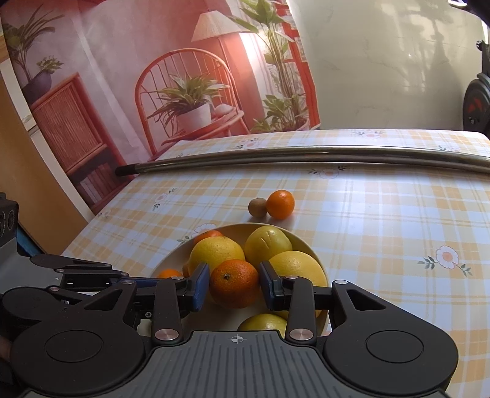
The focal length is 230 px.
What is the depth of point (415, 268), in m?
0.168
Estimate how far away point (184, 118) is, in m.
0.795
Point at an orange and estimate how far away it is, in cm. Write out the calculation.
Pixel: (279, 205)
Opposite edges: (273, 217), (287, 190)
Apparent span = sqrt((287 - 273)^2 + (217 - 190)^2) = 30 px
Real span: about 3.8 cm
Distance = focal length * real span / apparent span = 230 * 3.8 / 30 = 29.1 cm
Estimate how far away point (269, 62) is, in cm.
87.0
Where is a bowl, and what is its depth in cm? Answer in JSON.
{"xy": [213, 317], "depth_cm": 20.8}
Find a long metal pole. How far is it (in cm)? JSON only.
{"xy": [336, 154], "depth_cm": 32.9}
